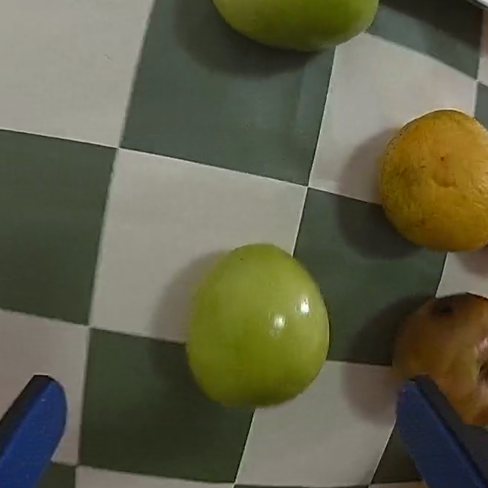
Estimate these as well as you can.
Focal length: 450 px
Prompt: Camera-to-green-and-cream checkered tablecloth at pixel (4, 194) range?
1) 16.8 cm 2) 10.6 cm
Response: 1) 16.8 cm

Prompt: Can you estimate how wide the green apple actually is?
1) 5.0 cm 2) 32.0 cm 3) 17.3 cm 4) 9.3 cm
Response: 1) 5.0 cm

